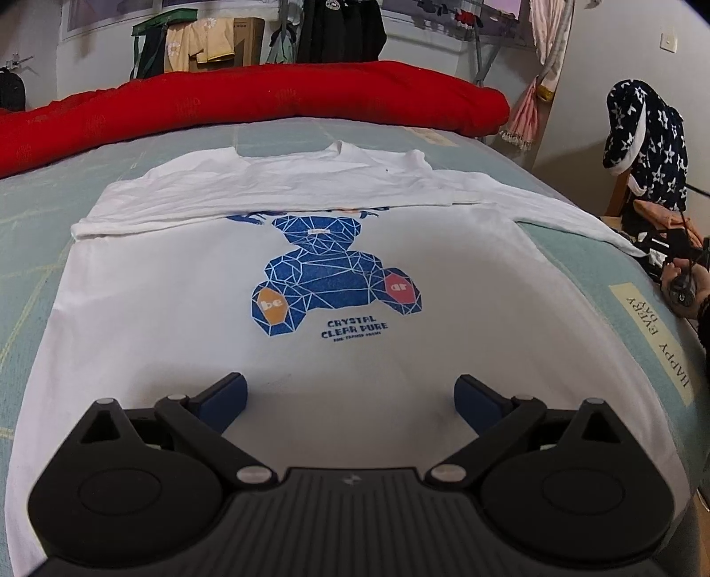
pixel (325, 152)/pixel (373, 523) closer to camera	Pixel (373, 523)
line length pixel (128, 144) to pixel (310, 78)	14.7 inches
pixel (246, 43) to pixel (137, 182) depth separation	36.4 inches
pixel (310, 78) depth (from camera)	21.5 inches
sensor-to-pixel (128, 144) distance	17.4 inches
